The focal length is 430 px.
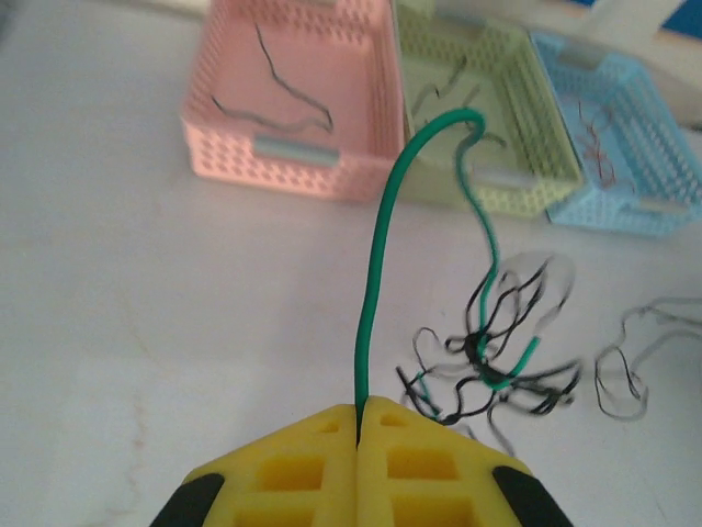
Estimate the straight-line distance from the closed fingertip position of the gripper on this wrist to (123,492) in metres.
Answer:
0.294

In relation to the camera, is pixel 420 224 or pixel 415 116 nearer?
pixel 420 224

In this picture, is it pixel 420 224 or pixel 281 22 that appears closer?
pixel 420 224

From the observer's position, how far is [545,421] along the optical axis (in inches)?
16.57

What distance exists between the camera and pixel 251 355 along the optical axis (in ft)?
1.225

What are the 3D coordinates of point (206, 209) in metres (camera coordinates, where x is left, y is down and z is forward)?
(0.145, -0.054, 0.429)

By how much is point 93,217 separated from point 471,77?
1.815ft

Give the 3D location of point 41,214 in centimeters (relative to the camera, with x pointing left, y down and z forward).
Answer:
(27.7, -4.3, 38.1)

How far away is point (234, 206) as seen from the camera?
44.0cm

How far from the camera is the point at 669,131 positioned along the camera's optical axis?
611 millimetres

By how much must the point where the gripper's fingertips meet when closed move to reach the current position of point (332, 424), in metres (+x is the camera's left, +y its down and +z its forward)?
(0.005, -0.004, -0.012)

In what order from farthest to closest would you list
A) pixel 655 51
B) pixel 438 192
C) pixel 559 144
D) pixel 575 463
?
1. pixel 655 51
2. pixel 559 144
3. pixel 438 192
4. pixel 575 463

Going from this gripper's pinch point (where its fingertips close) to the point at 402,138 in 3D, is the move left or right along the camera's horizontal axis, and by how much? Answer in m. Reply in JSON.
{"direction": "right", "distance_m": 0.049}

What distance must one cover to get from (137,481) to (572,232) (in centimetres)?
54.7

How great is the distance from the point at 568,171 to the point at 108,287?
49.7cm

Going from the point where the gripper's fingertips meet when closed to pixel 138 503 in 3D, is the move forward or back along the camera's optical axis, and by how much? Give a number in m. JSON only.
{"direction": "forward", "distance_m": 0.208}

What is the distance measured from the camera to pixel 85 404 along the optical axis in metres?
0.322

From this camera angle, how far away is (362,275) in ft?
1.453

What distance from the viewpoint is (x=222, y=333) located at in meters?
0.375

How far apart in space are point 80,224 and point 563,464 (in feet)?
1.638

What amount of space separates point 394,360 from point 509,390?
0.123 metres

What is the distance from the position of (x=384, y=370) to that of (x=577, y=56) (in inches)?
22.70

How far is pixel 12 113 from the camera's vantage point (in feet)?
1.378

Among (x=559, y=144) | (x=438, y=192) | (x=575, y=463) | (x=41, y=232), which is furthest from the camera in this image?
(x=559, y=144)

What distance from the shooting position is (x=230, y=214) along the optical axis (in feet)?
1.425

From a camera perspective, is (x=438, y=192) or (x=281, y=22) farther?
(x=281, y=22)

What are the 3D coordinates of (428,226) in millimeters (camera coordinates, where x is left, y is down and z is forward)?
(-88, -42, 498)
